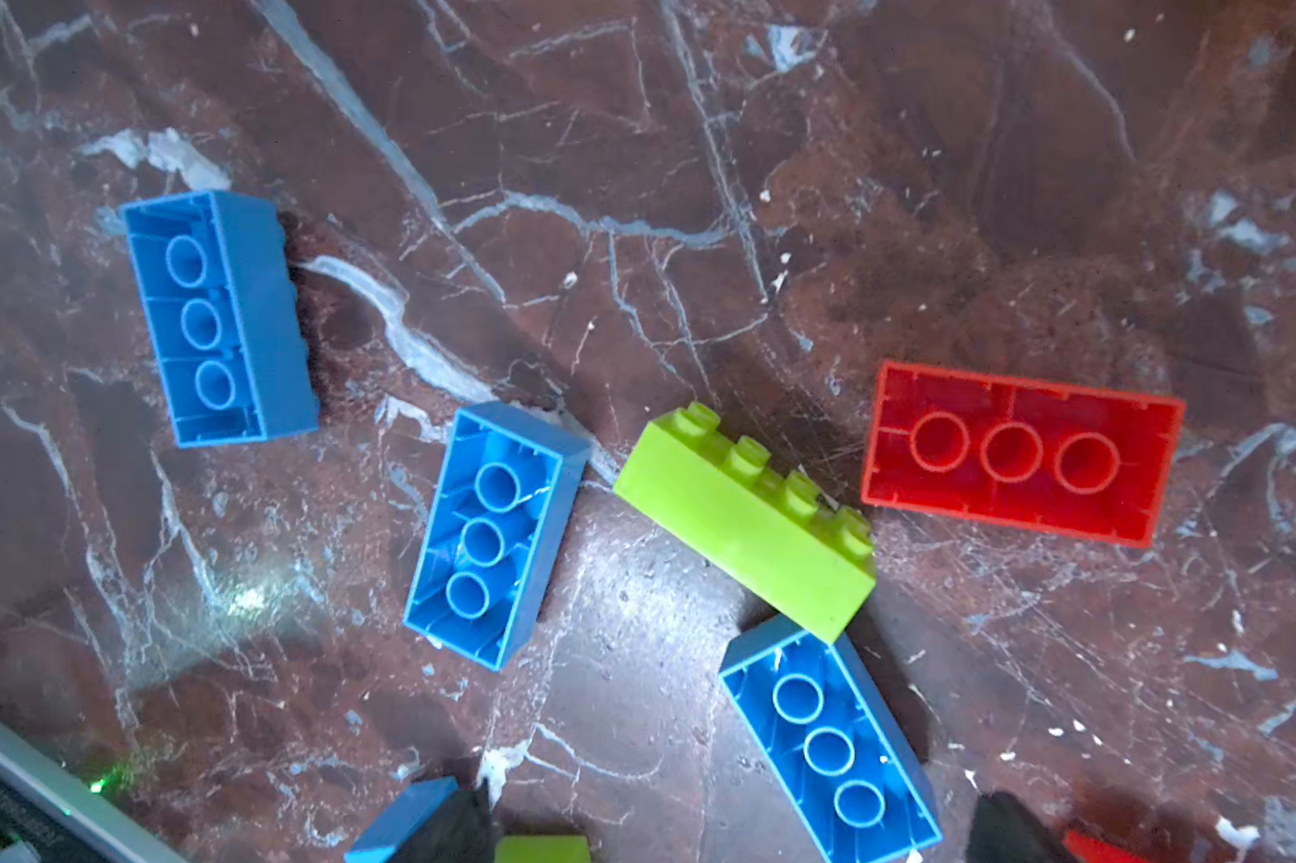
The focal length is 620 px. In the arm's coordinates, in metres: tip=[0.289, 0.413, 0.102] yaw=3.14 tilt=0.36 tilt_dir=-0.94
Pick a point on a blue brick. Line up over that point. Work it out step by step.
Blue brick: at (828, 749)
Going straight down, the gripper lands at: (773, 620)
Gap right in the picture: about 0.015 m
Gap up in the picture: about -0.035 m
Picture right, in the arm's axes = (cos(yaw), sin(yaw)) = (cos(3.14), sin(3.14)) = (-1.000, 0.002)
Picture up, in the arm's axes = (-sin(yaw), cos(yaw)) = (-0.002, -1.000)
Move = gap right * picture right + gap up * picture up = 0.015 * (-1.000, 0.002) + (-0.035) * (-0.002, -1.000) = (-0.015, 0.035) m
Target = tip + move = (0.289, 0.413) + (-0.015, 0.035) = (0.274, 0.448) m
Distance to move = sqrt((-0.015)^2 + 0.035^2) = 0.038 m
Lined up to begin with (within 0.02 m)? 0.038 >= 0.02, so no
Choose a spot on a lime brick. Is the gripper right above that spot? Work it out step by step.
Lime brick: at (746, 521)
Going straight down, the gripper lands at: (773, 620)
Gap right in the picture: about -0.005 m
Gap up in the picture: about 0.028 m
Picture right, in the arm's axes = (cos(yaw), sin(yaw)) = (cos(3.14), sin(3.14)) = (-1.000, 0.002)
Picture up, in the arm's axes = (-sin(yaw), cos(yaw)) = (-0.002, -1.000)
Move = gap right * picture right + gap up * picture up = -0.005 * (-1.000, 0.002) + 0.028 * (-0.002, -1.000) = (0.005, -0.028) m
Target = tip + move = (0.289, 0.413) + (0.005, -0.028) = (0.294, 0.385) m
Distance to move = sqrt(0.005^2 + (-0.028)^2) = 0.028 m
Lined up (within 0.02 m)? 0.028 >= 0.02, so no
